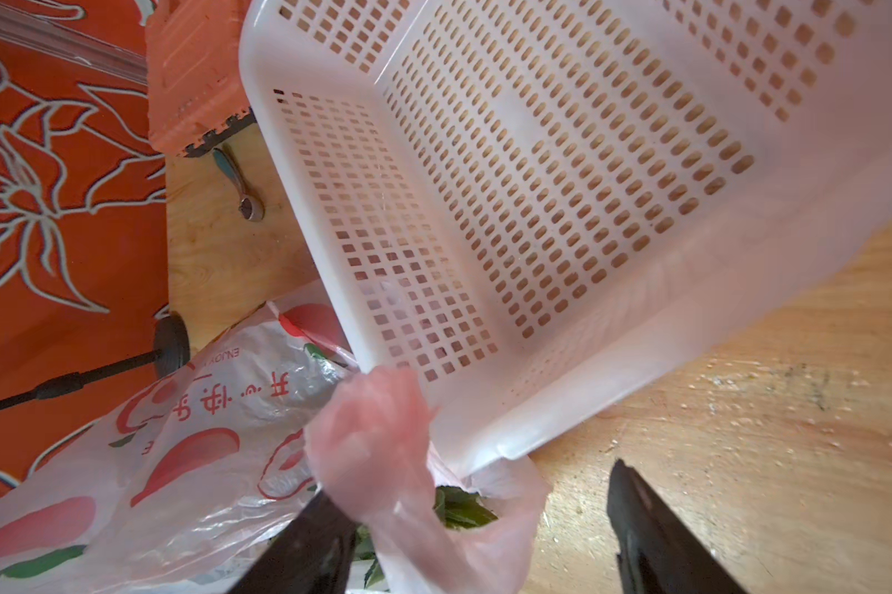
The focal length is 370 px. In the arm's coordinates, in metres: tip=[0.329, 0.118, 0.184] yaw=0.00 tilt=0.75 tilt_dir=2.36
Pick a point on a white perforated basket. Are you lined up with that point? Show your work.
White perforated basket: at (584, 148)
Where the gripper would land, going straight down: (577, 420)
Offset right in the image ≈ -0.030 m
Offset up in the image ≈ 0.138 m
Image right, in the arm's axes = (cos(yaw), sin(yaw)) = (cos(0.00), sin(0.00)) = (1.000, 0.000)
Image up, in the arm's axes = (-sin(yaw), cos(yaw)) = (0.000, 1.000)
Move = offset right × image right + offset up × image up = -0.030 × (1.000, 0.000) + 0.138 × (0.000, 1.000) = (-0.030, 0.138) m
Goal = tip + move = (0.329, 0.118) + (-0.030, 0.138) = (0.299, 0.256) m
Distance to move = √((-0.030)² + 0.138²) = 0.141 m
Lined up (within 0.02 m)? 0.141 ≥ 0.02, so no
